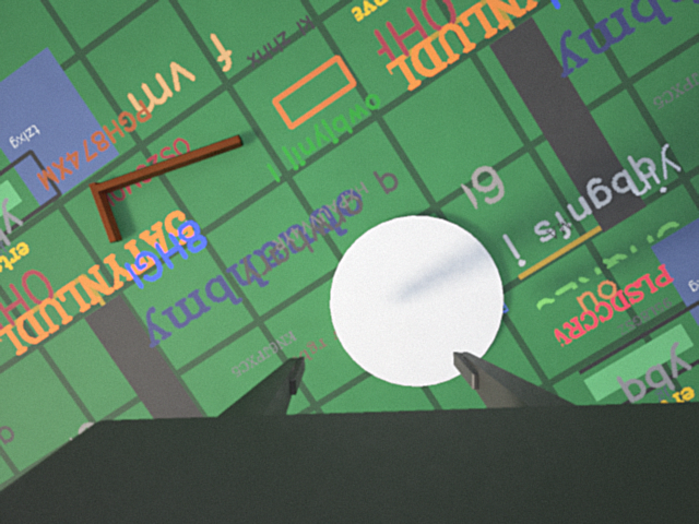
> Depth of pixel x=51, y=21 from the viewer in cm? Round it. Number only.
18
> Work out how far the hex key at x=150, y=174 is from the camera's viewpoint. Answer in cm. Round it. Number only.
18
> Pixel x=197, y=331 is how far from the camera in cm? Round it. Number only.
19
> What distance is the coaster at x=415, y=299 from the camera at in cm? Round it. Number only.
18
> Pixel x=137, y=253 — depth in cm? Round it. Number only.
19
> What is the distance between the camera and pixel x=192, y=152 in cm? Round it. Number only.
18
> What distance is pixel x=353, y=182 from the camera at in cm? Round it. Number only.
18
